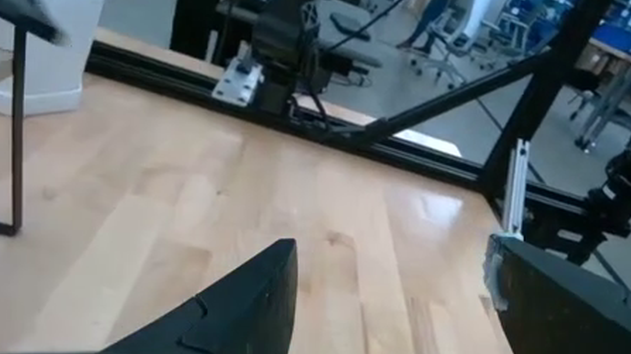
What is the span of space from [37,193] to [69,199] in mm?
26

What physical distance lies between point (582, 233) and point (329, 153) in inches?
18.03

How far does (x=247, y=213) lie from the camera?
1.577 ft

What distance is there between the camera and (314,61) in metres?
0.641

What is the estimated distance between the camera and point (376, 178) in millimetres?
641

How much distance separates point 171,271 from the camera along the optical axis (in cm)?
38.1

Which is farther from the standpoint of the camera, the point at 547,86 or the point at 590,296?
the point at 547,86

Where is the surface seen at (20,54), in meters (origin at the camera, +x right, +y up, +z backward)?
(-0.180, 0.075, -0.289)

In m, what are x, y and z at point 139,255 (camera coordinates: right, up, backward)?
(-0.144, -0.065, -0.385)

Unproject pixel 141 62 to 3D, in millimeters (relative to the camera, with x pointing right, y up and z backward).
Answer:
(-249, 165, -674)

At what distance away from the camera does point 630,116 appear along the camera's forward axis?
151.96 inches

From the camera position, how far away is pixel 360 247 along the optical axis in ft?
1.615

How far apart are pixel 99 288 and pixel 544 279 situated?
33.9 centimetres

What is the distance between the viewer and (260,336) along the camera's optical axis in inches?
3.07

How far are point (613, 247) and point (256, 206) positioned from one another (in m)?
2.943

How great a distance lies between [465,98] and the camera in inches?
25.24

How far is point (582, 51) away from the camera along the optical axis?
0.593 m

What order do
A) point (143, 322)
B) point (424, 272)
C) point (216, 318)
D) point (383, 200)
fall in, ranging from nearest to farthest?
1. point (216, 318)
2. point (143, 322)
3. point (424, 272)
4. point (383, 200)

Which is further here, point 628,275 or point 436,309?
point 628,275

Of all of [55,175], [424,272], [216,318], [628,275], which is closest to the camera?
[216,318]

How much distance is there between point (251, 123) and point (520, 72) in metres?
0.386

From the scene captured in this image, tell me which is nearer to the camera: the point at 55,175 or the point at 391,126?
the point at 55,175

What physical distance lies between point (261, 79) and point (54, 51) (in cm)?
25.6
